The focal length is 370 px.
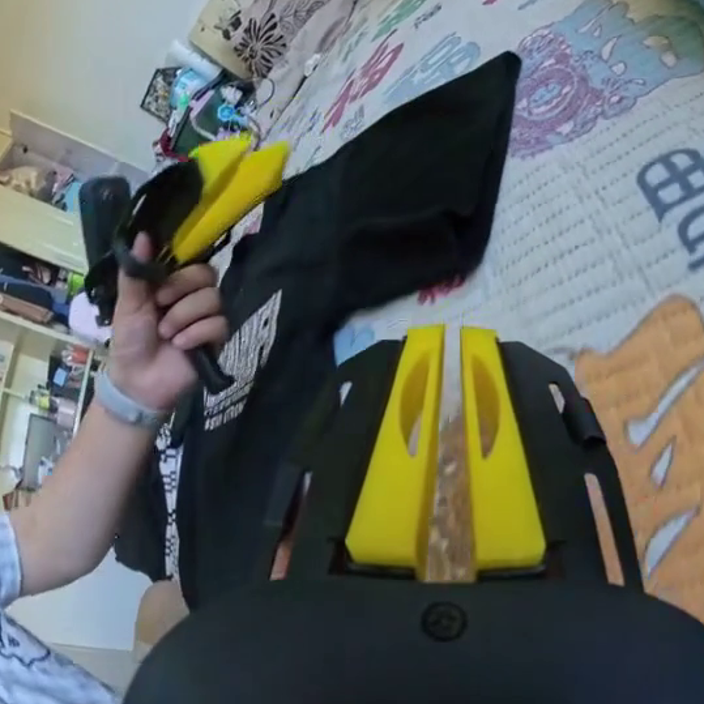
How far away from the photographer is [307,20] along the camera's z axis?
1215 mm

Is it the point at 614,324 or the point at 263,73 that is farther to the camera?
the point at 263,73

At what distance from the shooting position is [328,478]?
0.248ft

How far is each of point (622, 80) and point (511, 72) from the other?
0.109m

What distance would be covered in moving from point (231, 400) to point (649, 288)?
54.0 centimetres

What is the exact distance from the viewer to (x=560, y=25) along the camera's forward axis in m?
0.205

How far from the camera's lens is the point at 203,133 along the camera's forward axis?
5.951ft

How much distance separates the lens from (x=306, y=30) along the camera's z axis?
1173 mm

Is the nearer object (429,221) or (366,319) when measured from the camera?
(429,221)

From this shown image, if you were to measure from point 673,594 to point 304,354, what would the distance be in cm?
34.4

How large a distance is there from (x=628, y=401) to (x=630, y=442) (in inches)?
0.69

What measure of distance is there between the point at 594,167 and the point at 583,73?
0.324 ft

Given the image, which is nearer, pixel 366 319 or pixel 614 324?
pixel 614 324

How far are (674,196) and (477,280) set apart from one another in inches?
4.87

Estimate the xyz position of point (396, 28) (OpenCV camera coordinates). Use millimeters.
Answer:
(42, -618, 540)

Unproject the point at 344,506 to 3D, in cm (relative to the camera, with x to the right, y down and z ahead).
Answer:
(-0.3, 3.0, 7.0)

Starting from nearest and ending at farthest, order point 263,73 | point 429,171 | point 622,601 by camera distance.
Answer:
1. point 622,601
2. point 429,171
3. point 263,73

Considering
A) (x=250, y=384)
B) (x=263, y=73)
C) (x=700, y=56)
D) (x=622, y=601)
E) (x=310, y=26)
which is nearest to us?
(x=622, y=601)

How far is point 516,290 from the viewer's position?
185mm

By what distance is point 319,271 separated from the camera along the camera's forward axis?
0.398 metres

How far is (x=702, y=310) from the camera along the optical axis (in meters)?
0.103

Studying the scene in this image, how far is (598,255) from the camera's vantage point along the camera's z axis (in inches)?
5.82

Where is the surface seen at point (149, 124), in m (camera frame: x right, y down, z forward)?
(-1.544, -1.538, 2.182)
